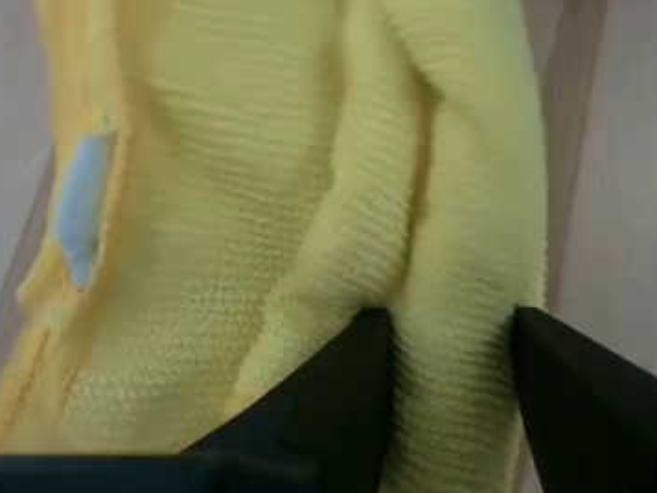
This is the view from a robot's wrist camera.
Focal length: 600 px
Taking depth into account, point (x=297, y=83) and point (x=505, y=471) are 7.8 cm apart.
From the lens, point (x=207, y=357) is about 10.7 cm away.
From the lens, point (x=350, y=100) is about 10.7 cm away.
